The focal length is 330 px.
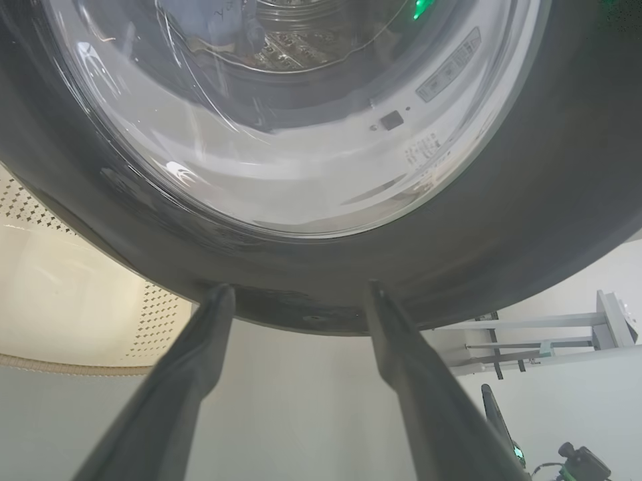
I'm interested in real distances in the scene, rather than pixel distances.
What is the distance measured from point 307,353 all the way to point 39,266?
0.542 m

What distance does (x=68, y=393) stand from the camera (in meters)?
0.397

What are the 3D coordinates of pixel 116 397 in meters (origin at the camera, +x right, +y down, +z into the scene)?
(-0.290, 0.225, 0.442)

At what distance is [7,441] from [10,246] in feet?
0.781

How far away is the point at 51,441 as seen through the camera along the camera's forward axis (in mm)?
366

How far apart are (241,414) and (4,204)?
18.97 inches

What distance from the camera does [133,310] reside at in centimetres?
51.1

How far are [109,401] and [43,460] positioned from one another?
3.66 inches

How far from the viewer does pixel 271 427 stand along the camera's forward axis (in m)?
0.612

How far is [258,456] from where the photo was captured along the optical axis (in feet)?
1.838

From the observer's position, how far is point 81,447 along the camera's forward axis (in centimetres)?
38.7

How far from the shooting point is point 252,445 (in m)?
0.573

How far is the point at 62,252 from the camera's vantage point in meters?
0.453

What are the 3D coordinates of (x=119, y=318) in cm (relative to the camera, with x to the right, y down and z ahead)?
(-31.7, 12.5, 49.2)

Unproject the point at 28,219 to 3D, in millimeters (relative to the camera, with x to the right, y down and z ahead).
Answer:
(-378, -27, 390)

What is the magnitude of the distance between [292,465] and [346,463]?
14.8 centimetres

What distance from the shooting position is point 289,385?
27.05 inches
